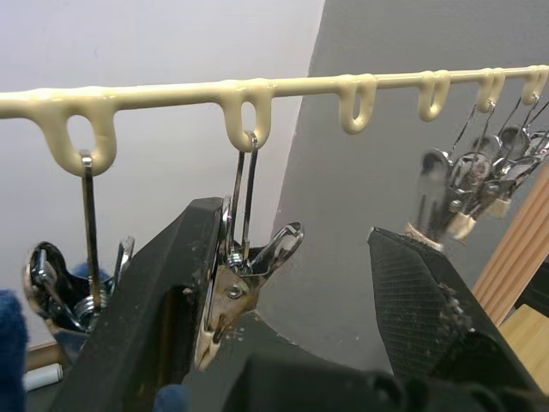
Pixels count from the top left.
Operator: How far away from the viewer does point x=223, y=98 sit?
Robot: Roughly 10.7 centimetres from the viewpoint.
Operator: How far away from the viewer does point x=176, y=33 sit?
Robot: Roughly 67.6 centimetres from the viewpoint.
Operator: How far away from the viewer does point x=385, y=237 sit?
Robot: Roughly 9.5 centimetres from the viewpoint.
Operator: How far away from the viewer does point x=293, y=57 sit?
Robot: Roughly 87.0 centimetres from the viewpoint.
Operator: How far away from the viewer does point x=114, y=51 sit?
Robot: Roughly 62.9 centimetres from the viewpoint.
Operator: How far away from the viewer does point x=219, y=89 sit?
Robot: Roughly 10.5 centimetres from the viewpoint.
